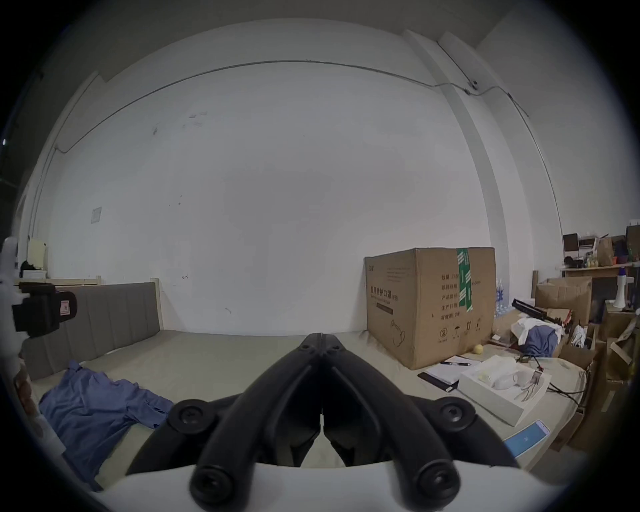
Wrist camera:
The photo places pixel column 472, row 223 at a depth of 5 feet.
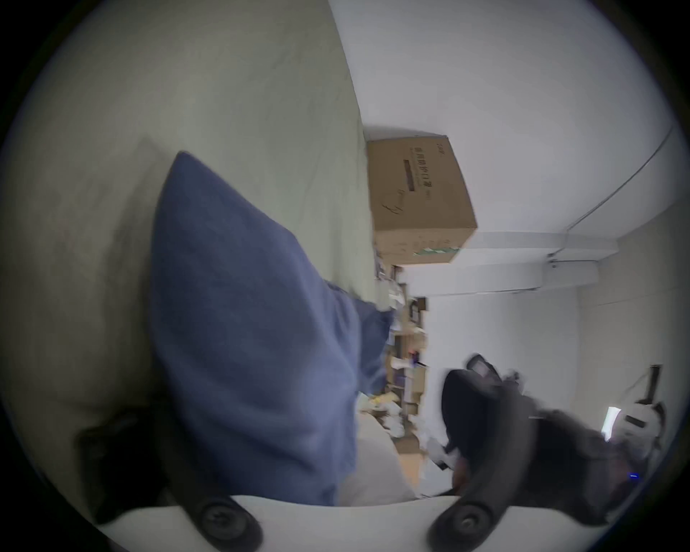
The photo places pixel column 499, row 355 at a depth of 10 feet.
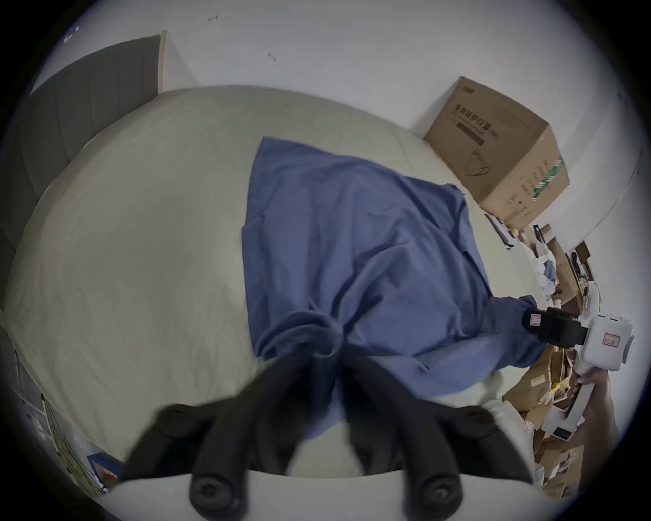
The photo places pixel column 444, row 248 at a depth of 1 foot.
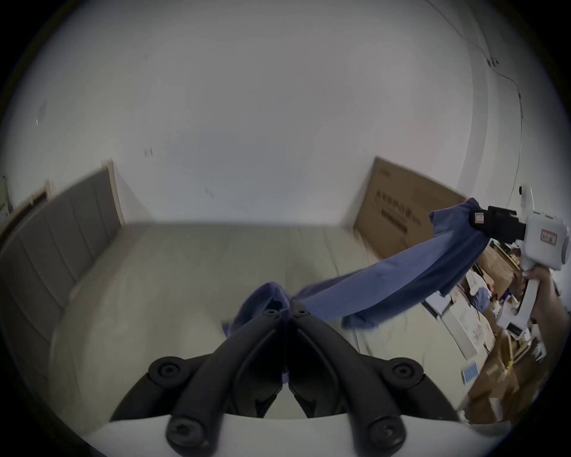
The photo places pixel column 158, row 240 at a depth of 2 feet.
